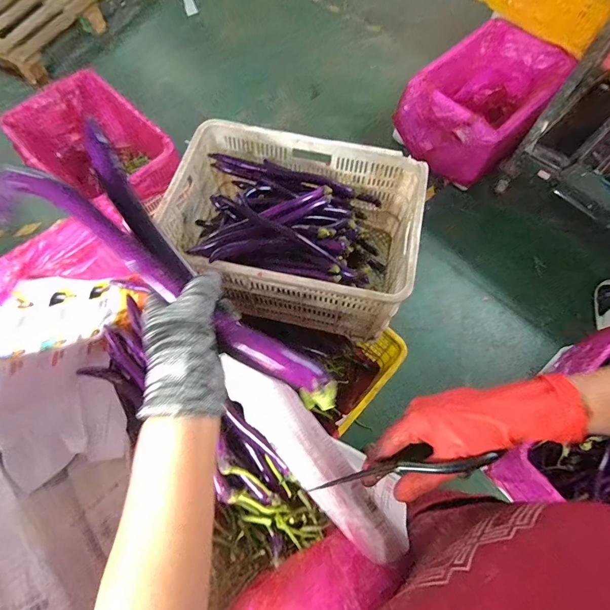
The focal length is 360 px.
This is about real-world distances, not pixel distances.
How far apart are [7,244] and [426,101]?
6.120 feet

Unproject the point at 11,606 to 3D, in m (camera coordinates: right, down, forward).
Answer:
(-0.359, 0.368, 0.435)

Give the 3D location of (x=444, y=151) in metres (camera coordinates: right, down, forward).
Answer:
(0.565, -0.625, 1.448)

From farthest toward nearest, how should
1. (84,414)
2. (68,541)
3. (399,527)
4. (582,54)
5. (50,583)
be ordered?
(582,54) → (84,414) → (68,541) → (50,583) → (399,527)

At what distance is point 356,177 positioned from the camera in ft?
3.138

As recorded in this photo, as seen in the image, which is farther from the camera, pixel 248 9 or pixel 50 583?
pixel 248 9

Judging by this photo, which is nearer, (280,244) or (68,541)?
(68,541)

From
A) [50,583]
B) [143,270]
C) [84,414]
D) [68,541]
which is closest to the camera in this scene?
[143,270]

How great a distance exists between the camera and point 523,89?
1494 mm

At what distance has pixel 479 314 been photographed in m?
1.376

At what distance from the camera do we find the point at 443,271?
140.9 cm

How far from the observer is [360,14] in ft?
6.357

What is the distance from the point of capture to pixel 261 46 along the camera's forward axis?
6.075 feet

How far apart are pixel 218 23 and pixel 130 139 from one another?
975mm

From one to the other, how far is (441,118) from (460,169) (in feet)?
0.752

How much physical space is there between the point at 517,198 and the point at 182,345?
5.166ft

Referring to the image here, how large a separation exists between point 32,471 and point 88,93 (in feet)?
4.794

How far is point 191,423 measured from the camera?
0.844 feet

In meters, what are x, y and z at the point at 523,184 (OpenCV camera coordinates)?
(0.852, -0.472, 1.391)

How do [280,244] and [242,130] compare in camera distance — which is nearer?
[280,244]

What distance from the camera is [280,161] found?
96.7cm

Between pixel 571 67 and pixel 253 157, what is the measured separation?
1371 mm

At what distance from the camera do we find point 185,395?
256 millimetres
